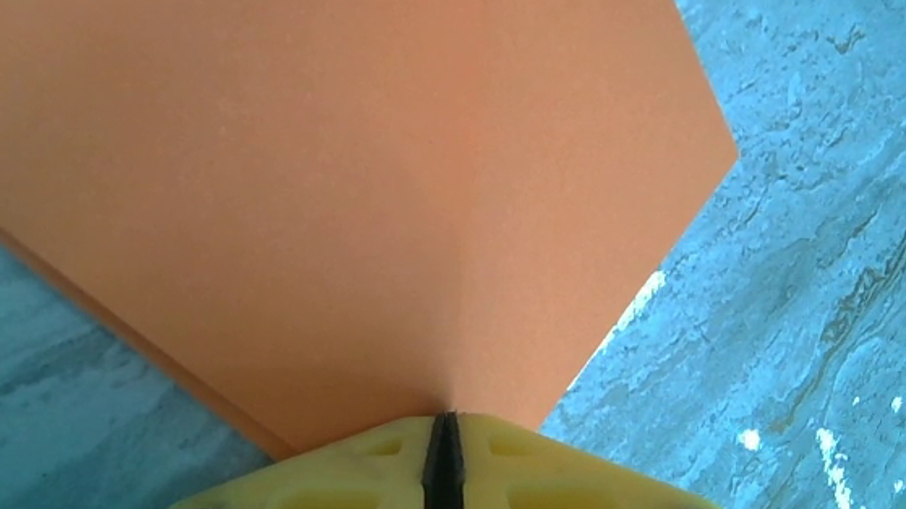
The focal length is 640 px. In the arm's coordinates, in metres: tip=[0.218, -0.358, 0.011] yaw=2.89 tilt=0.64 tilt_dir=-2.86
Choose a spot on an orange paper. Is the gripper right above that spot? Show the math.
Orange paper: pixel (347, 112)
Going straight down, the gripper lands at: (437, 446)
Error right in the picture ~ -0.013 m
Error up in the picture ~ 0.048 m
Picture right, in the arm's axes = (cos(yaw), sin(yaw)) = (cos(2.89), sin(2.89)) = (-0.969, 0.249)
Picture up, in the arm's axes = (-sin(yaw), cos(yaw)) = (-0.249, -0.969)
Move = error right * picture right + error up * picture up = -0.013 * (-0.969, 0.249) + 0.048 * (-0.249, -0.969) = (0.001, -0.050) m
Target = tip + move = (0.218, -0.358) + (0.001, -0.050) = (0.219, -0.408) m
Distance to move = sqrt(0.001**2 + (-0.050)**2) = 0.050 m
Lined up (within 0.02 m)? 0.050 >= 0.02, so no
